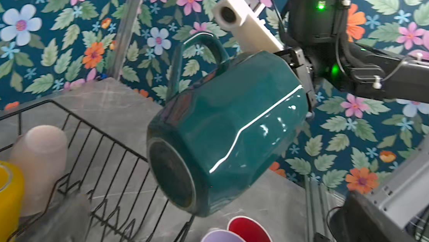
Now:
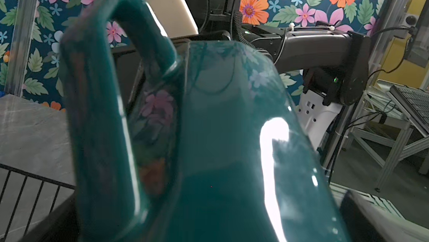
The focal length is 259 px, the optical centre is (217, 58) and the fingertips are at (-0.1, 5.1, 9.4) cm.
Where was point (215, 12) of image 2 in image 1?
[322, 36]
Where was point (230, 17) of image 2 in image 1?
[336, 38]
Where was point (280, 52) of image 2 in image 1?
[391, 73]
